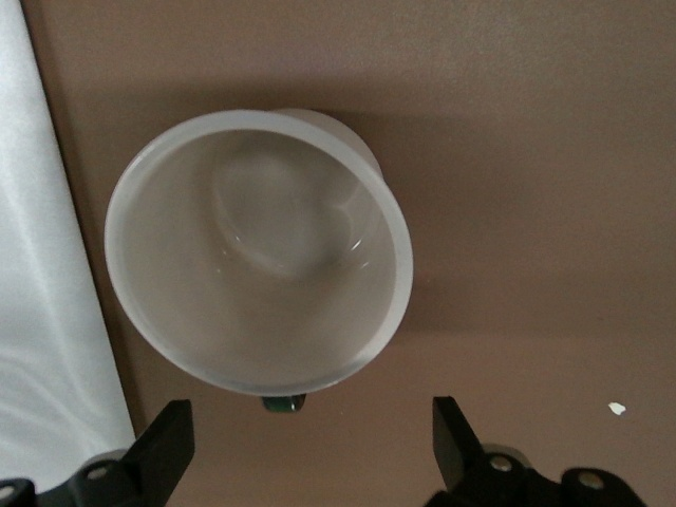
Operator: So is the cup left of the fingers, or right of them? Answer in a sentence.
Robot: To grasp the cup, the jaws have to slide left.
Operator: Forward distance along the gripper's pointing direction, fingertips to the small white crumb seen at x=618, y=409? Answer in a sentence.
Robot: The forward offset of the small white crumb seen at x=618, y=409 from the gripper's fingertips along the gripper's pointing direction is 7.4 cm.
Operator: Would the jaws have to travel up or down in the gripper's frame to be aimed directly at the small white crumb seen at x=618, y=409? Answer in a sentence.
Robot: In the gripper's frame, the vertical direction toward the small white crumb seen at x=618, y=409 is down.
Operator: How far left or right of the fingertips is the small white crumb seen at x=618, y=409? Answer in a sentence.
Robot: The horizontal offset in the image from the tool tip to the small white crumb seen at x=618, y=409 is 17.9 cm to the right.
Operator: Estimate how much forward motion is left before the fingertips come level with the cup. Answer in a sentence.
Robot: The remaining forward travel before the fingers are even with the cup is 6.3 cm.
